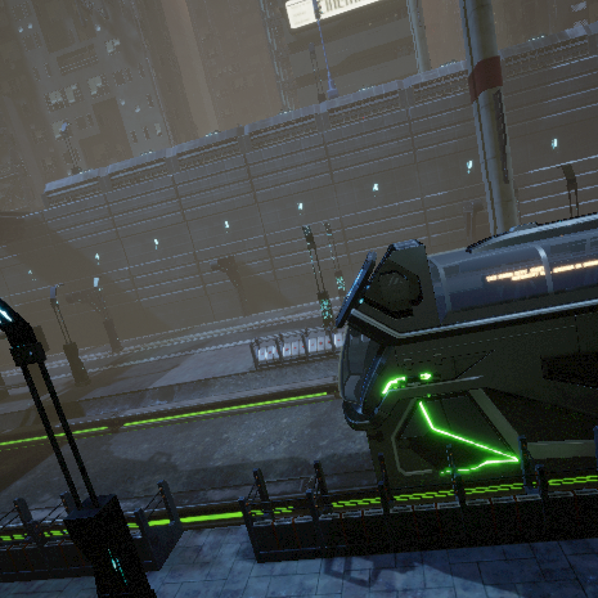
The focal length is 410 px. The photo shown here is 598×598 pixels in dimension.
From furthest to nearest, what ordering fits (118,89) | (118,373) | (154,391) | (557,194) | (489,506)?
(118,89), (557,194), (118,373), (154,391), (489,506)

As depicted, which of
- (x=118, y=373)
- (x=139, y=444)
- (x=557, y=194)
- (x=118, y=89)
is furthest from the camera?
(x=118, y=89)

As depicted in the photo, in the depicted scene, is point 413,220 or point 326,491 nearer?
point 326,491

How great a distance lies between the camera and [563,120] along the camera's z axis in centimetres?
2678

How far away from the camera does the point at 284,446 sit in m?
13.2

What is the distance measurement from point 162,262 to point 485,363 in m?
31.0

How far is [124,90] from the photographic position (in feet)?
153

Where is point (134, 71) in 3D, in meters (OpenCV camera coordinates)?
(-17.39, -24.09, 46.06)

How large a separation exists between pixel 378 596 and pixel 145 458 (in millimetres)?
11318

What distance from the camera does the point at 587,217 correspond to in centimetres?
734

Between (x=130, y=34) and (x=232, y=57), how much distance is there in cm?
2883

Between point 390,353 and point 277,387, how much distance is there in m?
9.90

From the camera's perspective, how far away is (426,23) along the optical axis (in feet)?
233

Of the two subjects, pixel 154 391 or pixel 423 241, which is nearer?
pixel 154 391

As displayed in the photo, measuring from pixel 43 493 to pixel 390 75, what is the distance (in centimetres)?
4062

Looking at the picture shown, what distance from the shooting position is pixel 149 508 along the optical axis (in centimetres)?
1032

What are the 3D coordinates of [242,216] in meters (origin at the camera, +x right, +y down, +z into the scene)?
(-4.29, -6.27, 32.43)

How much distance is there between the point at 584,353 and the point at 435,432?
2991 millimetres

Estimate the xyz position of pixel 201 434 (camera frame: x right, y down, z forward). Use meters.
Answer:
(-3.73, 5.23, 15.78)

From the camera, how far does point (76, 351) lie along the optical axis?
23051 millimetres

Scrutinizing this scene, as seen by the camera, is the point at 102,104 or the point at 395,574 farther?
the point at 102,104

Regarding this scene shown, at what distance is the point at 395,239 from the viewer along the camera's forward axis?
30309 millimetres

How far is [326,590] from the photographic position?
6.18 metres
